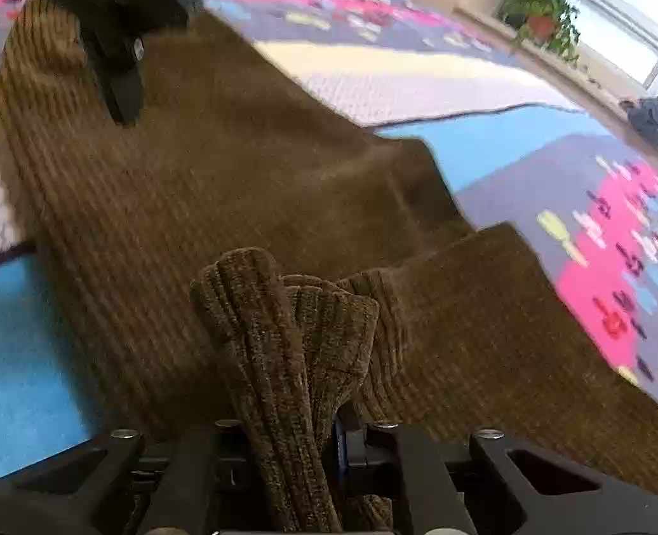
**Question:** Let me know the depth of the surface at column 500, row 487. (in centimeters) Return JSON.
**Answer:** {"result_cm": 7.1}

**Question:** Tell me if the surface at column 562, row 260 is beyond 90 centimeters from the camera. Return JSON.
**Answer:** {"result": false}

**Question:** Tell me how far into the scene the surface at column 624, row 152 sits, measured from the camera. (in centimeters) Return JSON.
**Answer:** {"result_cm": 116.5}

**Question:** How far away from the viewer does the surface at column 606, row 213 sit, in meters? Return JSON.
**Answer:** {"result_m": 0.635}

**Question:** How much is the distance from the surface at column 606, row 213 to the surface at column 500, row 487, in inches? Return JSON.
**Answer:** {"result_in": 27.5}

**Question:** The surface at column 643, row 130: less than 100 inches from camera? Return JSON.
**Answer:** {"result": true}

